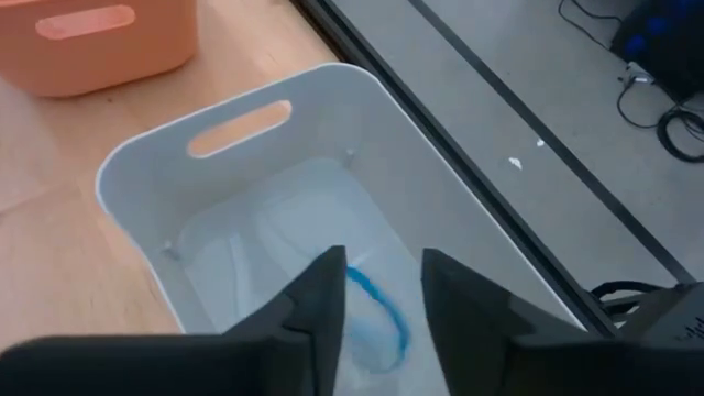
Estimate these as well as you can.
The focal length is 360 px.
To bring the fingertips to the orange basket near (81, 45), the gripper must move 7 inches left, 3 inches up and 5 inches forward.
